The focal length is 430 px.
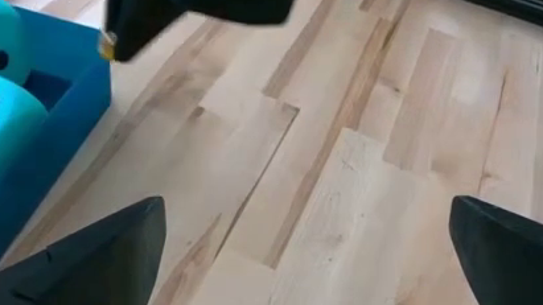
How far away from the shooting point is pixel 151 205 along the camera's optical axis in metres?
0.100

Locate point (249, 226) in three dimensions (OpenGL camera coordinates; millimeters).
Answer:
(-18, -58, -338)

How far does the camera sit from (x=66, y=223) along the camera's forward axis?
12.75 inches

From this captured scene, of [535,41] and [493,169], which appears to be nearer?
[493,169]

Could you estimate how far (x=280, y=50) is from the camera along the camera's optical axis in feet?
1.501

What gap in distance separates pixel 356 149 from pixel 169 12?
0.699 feet

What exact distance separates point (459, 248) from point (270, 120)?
30.4cm

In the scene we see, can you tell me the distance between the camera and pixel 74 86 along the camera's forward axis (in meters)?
0.321

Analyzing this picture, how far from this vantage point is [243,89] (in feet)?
1.379

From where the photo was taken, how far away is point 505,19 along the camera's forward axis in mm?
535

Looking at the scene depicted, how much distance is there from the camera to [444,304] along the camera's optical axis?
31.6cm

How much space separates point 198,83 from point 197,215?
0.143 m

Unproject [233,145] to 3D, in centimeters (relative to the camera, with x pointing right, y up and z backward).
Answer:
(-3.4, 0.6, -38.0)

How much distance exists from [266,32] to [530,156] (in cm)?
29.6

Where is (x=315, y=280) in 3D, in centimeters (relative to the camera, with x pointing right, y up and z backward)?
(3.2, -9.4, -31.7)

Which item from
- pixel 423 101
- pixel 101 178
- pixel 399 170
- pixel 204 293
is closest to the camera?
pixel 204 293

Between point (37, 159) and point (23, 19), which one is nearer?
point (37, 159)

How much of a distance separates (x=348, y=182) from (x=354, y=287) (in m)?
0.089

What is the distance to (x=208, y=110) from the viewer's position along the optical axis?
15.76 inches

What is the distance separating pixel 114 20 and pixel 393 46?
12.61 inches

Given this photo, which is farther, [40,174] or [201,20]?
[201,20]

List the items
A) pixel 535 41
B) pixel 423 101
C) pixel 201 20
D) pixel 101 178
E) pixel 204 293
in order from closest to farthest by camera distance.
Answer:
pixel 204 293
pixel 101 178
pixel 423 101
pixel 201 20
pixel 535 41

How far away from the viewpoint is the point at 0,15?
339 mm
